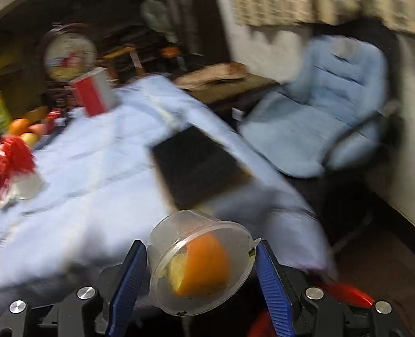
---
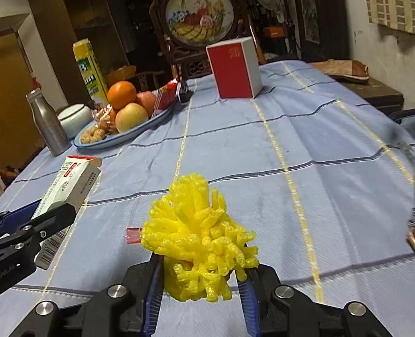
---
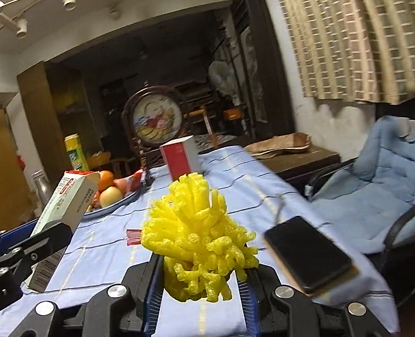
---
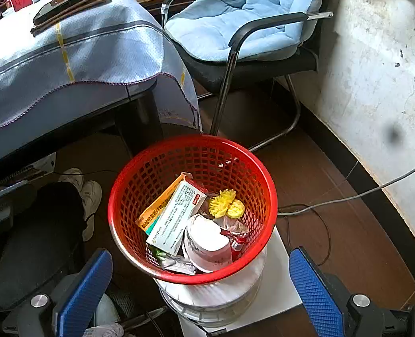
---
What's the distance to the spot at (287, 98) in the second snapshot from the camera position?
Close to 51.0 centimeters.

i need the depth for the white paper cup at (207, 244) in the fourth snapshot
It's about 27.8 centimeters away.

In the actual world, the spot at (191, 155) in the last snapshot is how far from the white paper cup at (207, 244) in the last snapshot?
~14.2 centimeters

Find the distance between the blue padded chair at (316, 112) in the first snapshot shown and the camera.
About 94.2 centimeters from the camera.

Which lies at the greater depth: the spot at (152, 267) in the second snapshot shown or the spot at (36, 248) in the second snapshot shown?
I think the spot at (36, 248) in the second snapshot shown.

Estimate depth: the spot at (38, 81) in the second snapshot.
About 213.1 centimeters.

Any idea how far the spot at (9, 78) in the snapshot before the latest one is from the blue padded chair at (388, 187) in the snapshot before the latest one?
Looks like 345.5 centimeters.

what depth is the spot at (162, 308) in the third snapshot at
Roughly 29.9 centimeters from the viewpoint.

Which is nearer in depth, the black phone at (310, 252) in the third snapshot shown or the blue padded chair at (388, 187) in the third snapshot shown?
The black phone sits closer.

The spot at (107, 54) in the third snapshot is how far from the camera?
Close to 386.2 centimeters.

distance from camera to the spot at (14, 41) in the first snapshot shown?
I'd say 235.0 centimeters.

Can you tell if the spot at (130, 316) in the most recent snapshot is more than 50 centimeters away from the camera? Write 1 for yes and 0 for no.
0

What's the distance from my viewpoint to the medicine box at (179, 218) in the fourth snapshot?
Its depth is about 33.4 centimeters.

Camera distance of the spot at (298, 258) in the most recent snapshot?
Looks like 10.4 centimeters.

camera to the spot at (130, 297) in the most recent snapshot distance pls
Its depth is about 36.5 centimeters.

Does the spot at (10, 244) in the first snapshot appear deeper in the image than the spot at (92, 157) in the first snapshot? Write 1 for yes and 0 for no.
0

